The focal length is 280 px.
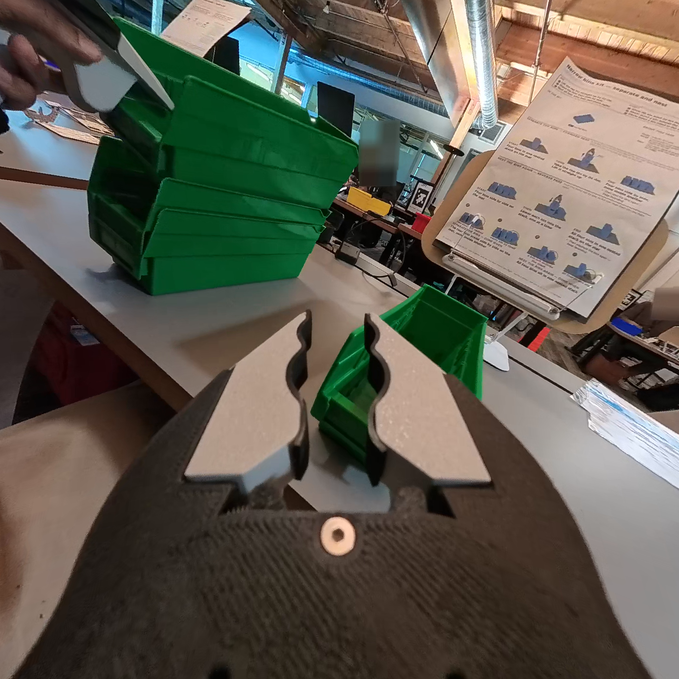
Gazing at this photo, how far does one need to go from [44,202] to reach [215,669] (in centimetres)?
57.2

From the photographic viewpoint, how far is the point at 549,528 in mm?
55

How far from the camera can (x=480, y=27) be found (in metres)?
3.10

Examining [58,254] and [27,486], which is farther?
[58,254]

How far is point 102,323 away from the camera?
0.27 metres

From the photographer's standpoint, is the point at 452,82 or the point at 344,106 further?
the point at 452,82

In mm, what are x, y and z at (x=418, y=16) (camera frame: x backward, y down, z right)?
(-3037, -3444, 846)

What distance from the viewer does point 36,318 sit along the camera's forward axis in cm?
60.1

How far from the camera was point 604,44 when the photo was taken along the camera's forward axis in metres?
3.66

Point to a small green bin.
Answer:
(433, 352)

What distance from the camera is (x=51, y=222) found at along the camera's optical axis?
1.166 ft

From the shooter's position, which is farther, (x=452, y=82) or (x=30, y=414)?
(x=452, y=82)

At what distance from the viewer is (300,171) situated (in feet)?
1.15

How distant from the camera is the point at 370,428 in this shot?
2.96 inches

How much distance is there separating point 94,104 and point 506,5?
517.6 centimetres

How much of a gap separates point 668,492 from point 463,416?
23.65 inches

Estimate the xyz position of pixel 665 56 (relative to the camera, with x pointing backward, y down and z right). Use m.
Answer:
(-3.441, -3.416, 3.937)

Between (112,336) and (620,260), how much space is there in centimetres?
70.4
